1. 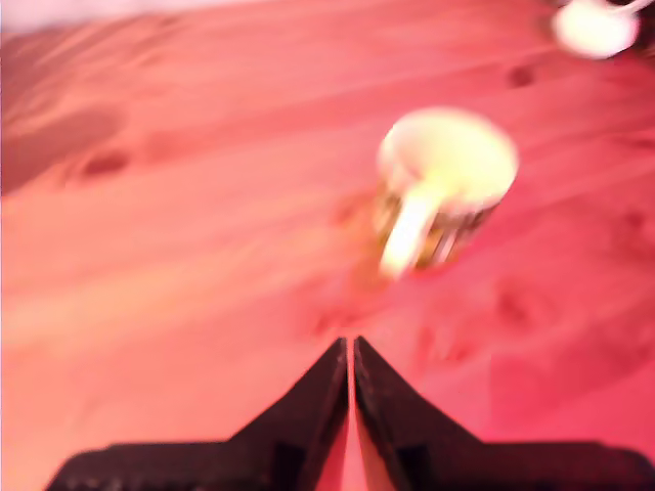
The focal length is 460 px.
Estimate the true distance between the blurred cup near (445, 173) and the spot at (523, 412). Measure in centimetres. About 15.5 cm.
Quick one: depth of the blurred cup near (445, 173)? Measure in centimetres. About 31.0 cm.
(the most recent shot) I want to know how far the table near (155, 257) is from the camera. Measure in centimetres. About 32.2 cm.
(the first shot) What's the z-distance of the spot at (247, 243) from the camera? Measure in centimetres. About 33.5 cm.
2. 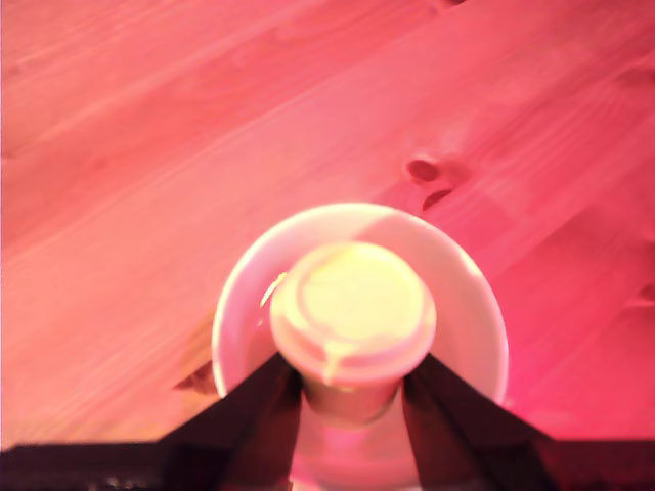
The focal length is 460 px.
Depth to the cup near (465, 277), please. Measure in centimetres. About 14.1 cm.
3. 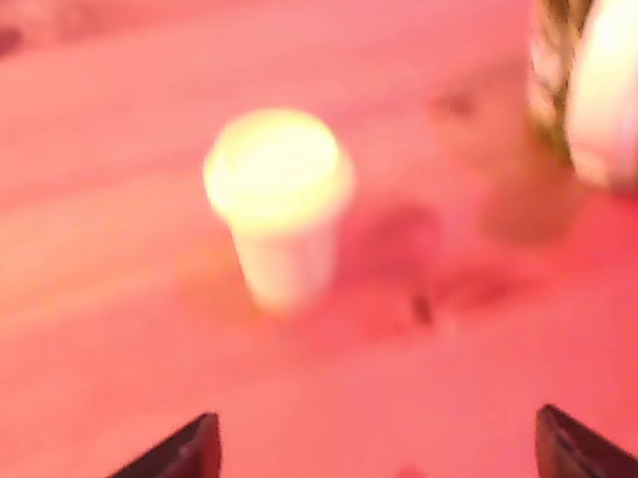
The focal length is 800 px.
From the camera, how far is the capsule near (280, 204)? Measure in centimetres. About 18.6 cm.
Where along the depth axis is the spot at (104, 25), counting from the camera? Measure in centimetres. About 33.2 cm.
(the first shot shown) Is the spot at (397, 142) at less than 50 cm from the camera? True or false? True.
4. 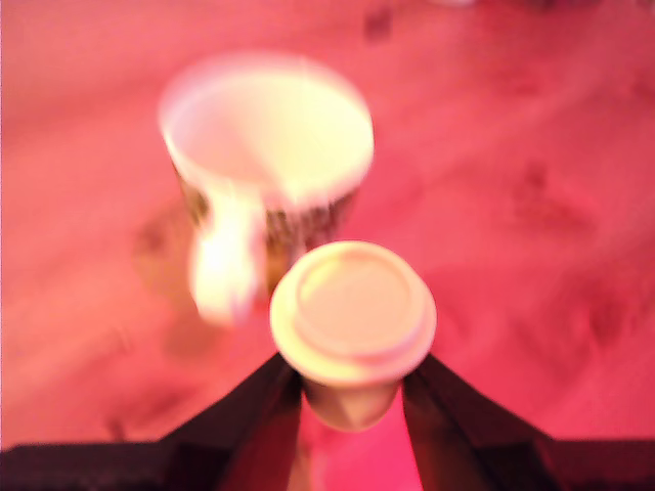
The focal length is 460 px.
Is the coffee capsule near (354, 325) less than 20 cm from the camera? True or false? True.
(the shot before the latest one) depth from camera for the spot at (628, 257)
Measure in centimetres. About 22.5 cm.
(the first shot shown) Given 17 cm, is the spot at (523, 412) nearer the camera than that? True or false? False.
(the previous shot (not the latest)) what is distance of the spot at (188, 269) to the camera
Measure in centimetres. About 22.9 cm.
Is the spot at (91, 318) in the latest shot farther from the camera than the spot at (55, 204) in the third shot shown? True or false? False.
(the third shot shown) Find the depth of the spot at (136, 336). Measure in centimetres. About 21.2 cm.
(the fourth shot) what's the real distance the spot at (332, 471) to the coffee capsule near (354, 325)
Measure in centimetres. About 11.9 cm.
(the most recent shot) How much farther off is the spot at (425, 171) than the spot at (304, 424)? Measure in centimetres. About 8.1 cm.
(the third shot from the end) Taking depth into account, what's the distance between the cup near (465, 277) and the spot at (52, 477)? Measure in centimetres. About 11.6 cm.
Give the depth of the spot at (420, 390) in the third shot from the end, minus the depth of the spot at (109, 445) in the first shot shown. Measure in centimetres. -15.1 cm.
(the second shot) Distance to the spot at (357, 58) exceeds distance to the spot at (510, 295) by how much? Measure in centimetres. About 4.4 cm.
